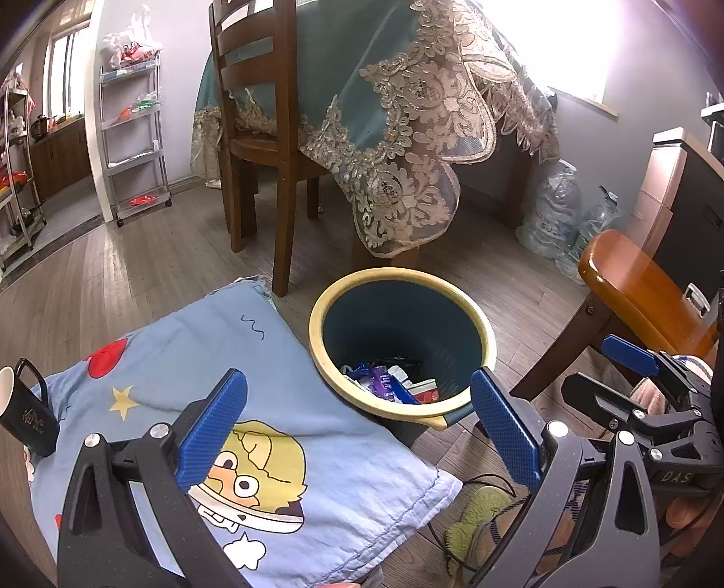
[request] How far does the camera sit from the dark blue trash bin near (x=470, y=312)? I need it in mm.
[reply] It's roughly 410 millimetres from the lens.
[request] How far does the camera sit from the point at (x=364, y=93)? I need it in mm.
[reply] It's roughly 340 millimetres from the lens.
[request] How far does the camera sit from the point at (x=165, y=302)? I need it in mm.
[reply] It's roughly 700 millimetres from the lens.
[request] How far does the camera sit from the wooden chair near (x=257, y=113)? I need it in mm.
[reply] It's roughly 549 millimetres from the lens.
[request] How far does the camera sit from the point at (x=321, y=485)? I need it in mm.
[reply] It's roughly 232 millimetres from the lens.
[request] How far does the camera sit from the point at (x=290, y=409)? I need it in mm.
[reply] It's roughly 289 millimetres from the lens.
